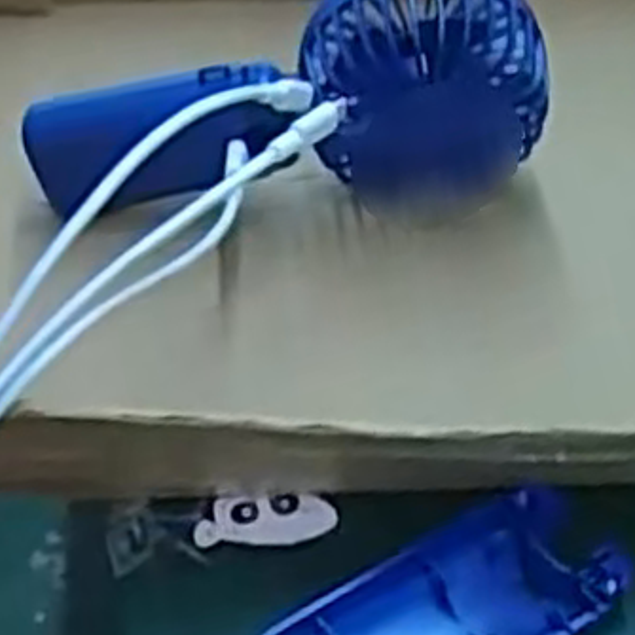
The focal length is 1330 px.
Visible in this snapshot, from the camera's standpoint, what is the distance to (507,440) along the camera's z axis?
0.354 m

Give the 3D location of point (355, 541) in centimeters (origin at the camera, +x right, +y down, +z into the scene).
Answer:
(1.1, 6.4, 38.9)

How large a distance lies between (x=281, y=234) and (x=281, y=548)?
0.136m

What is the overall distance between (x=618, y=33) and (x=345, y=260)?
186mm

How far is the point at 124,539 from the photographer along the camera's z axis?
0.391 metres

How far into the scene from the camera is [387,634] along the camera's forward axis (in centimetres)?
35.7

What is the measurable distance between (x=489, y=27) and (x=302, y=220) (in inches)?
3.95

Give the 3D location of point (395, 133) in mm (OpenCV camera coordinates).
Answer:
(27, -64, 459)

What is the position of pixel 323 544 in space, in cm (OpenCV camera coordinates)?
(0.2, 6.5, 39.1)

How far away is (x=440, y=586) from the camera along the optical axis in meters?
0.364

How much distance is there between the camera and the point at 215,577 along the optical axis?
1.269 ft

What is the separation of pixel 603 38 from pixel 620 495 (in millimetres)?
259

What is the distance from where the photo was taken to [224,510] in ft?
1.300

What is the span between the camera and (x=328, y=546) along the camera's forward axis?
39.1 cm

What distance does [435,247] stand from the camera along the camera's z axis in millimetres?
491

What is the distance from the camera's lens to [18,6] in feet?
1.928

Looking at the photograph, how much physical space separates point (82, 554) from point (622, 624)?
987 millimetres

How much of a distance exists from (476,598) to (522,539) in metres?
0.021
